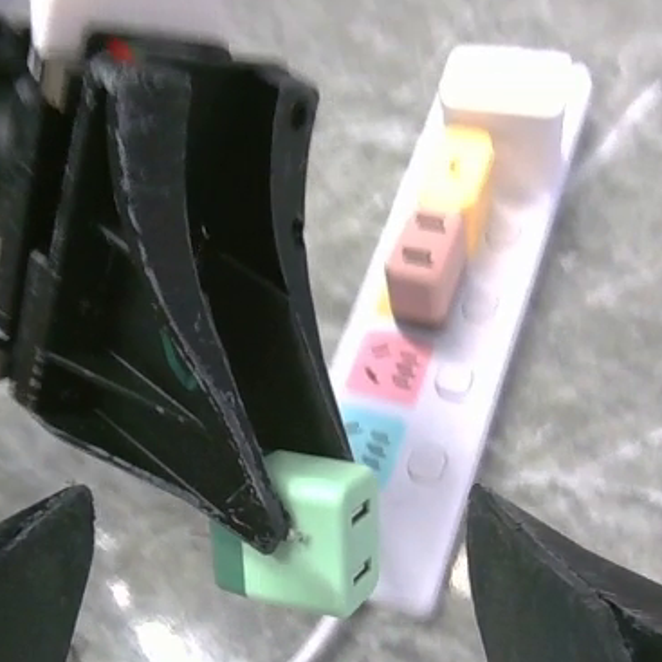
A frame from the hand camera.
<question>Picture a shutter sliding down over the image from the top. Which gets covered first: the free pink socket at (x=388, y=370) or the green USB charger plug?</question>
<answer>the free pink socket</answer>
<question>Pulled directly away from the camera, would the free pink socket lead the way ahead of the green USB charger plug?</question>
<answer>yes</answer>
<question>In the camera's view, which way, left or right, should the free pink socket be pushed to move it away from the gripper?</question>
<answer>right</answer>
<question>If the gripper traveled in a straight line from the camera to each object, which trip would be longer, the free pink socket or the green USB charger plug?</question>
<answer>the free pink socket</answer>
